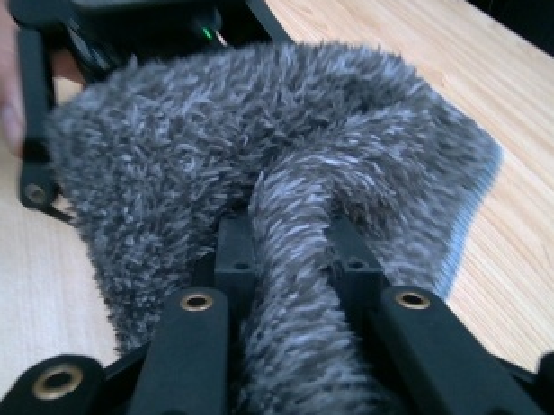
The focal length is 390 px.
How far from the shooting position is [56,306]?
0.191 metres

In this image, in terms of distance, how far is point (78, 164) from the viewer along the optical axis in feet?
0.285

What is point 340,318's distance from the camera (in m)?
0.077

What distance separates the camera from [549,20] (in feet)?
4.286

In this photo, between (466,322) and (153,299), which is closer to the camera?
(153,299)

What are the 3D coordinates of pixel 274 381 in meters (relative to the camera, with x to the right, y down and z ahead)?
(-0.001, 0.031, 0.069)

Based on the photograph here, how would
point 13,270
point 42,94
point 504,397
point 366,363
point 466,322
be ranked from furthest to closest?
1. point 466,322
2. point 13,270
3. point 42,94
4. point 366,363
5. point 504,397

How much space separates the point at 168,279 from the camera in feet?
0.300

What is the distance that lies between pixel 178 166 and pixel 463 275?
0.709 feet

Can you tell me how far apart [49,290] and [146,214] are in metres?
0.145

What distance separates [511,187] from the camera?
1.026ft

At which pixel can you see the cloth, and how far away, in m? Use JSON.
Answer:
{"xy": [227, 130], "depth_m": 0.092}

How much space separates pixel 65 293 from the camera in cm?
19.6

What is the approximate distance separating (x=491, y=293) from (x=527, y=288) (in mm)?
27

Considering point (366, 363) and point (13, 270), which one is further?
point (13, 270)

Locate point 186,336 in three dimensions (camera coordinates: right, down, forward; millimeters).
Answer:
(-14, 20, 61)

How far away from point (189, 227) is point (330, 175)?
37 mm

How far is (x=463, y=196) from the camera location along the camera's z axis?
0.391 ft
